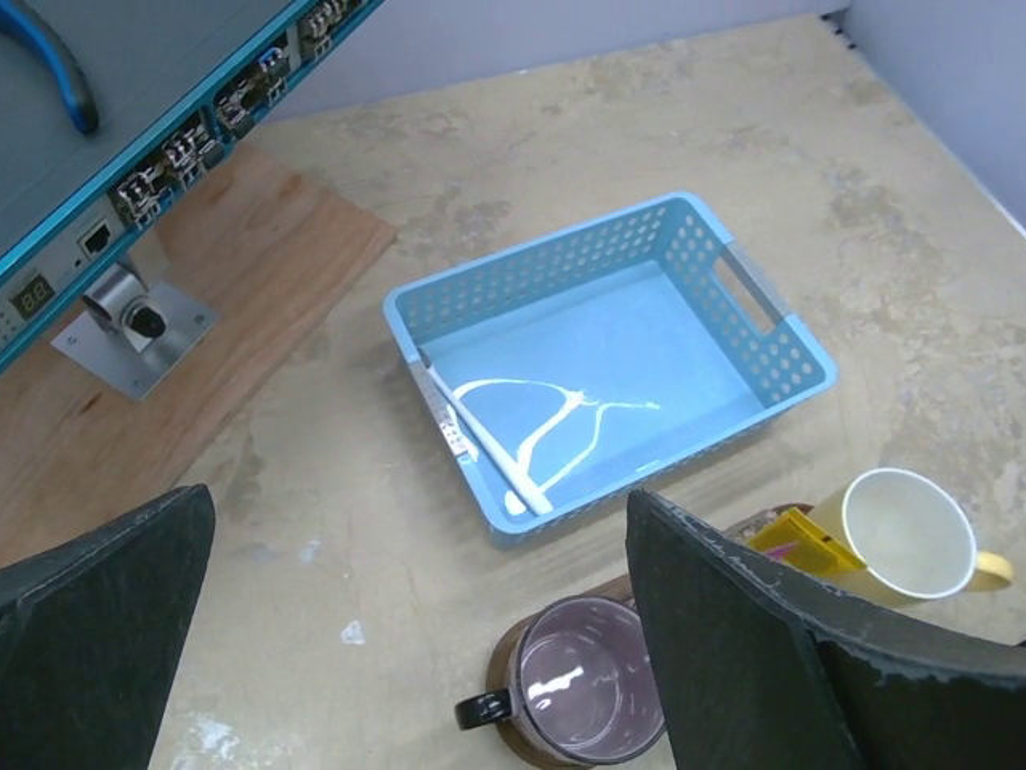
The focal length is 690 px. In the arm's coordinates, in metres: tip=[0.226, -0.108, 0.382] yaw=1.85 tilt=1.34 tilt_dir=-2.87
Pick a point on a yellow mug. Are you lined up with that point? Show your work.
Yellow mug: at (893, 517)
Going straight down, the gripper lands at: (414, 685)
Error right in the image ≈ 0.304 m
Error up in the image ≈ 0.092 m
Image right, in the arm's axes = (cos(yaw), sin(yaw)) = (cos(1.85), sin(1.85)) = (-0.276, 0.961)
Image up, in the arm's axes = (-sin(yaw), cos(yaw)) = (-0.961, -0.276)
Move = error right × image right + error up × image up = 0.304 × (-0.276, 0.961) + 0.092 × (-0.961, -0.276) = (-0.172, 0.267) m
New position = tip + move = (0.226, -0.108) + (-0.172, 0.267) = (0.054, 0.159) m
Length of the move = √((-0.172)² + 0.267²) = 0.318 m
Lined up (within 0.02 m)? 0.318 ≥ 0.02, so no
